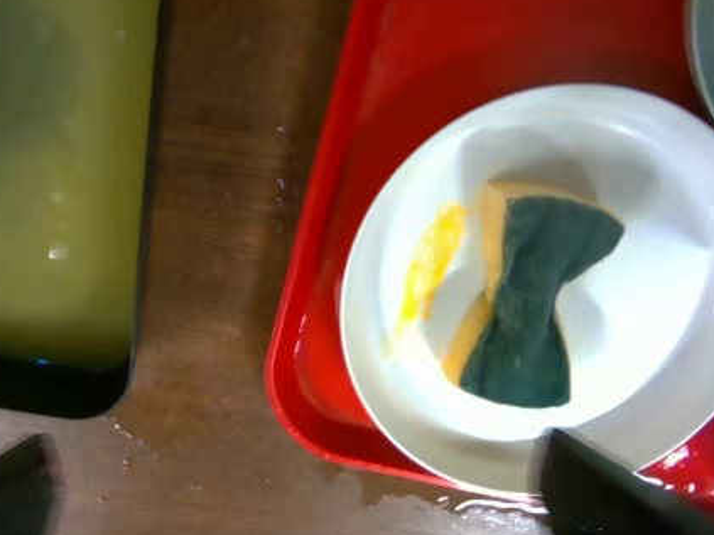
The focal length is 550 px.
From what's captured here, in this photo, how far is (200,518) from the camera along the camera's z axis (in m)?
0.283

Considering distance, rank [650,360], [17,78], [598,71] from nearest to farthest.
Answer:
[17,78], [598,71], [650,360]

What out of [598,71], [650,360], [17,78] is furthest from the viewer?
[650,360]

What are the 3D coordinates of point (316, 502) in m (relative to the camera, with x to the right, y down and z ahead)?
(-0.022, 0.124, 0.287)

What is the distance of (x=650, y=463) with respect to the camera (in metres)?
0.274

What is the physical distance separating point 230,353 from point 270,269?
0.154 feet

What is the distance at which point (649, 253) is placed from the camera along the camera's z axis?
0.874 ft

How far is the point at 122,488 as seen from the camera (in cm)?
27.5

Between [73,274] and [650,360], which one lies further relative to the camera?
[650,360]

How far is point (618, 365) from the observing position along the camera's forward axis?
280 millimetres

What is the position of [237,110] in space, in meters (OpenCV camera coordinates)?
(-0.053, -0.069, 0.237)

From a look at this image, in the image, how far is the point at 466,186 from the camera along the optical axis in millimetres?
251

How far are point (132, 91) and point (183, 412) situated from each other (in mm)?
155

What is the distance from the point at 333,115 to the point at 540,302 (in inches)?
4.56

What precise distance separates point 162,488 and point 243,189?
0.163 meters

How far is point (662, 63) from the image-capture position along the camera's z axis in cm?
24.7

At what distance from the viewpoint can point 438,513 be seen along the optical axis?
29.5 cm

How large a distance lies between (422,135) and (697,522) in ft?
0.652

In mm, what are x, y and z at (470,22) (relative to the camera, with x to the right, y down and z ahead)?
(47, -103, 236)

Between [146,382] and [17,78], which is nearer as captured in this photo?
[17,78]

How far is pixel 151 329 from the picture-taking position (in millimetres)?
256

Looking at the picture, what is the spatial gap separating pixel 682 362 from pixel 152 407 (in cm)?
25.9

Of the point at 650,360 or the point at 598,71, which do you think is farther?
the point at 650,360
